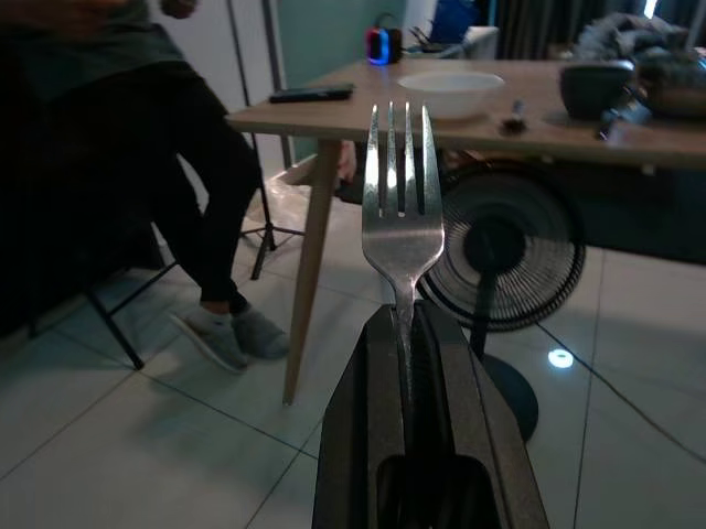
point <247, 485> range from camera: 925 millimetres
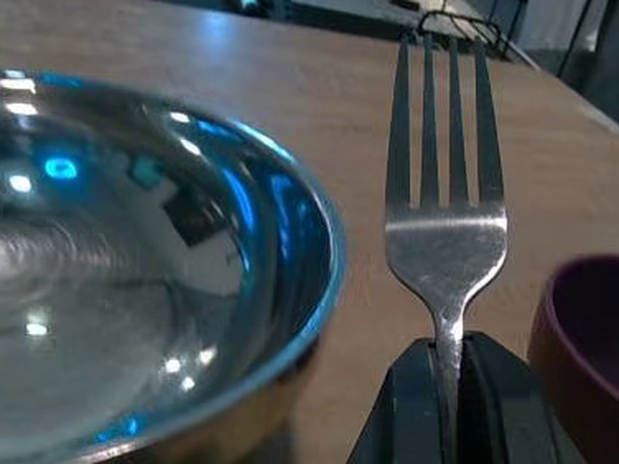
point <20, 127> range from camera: 238 millimetres
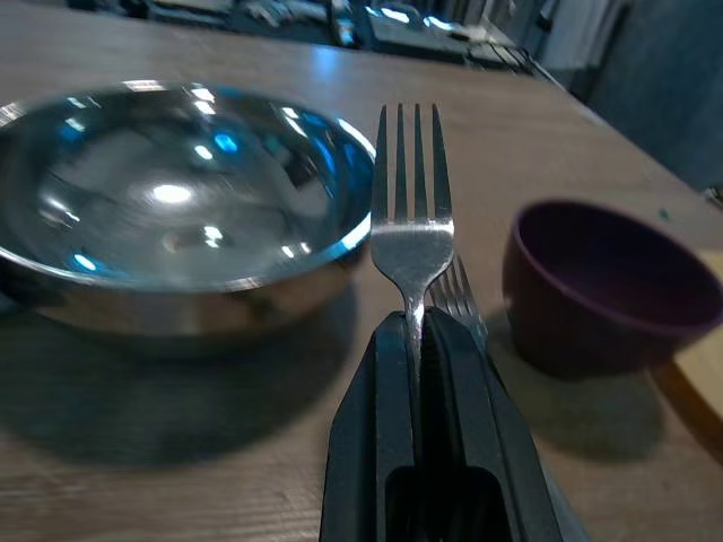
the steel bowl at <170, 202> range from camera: 238 millimetres
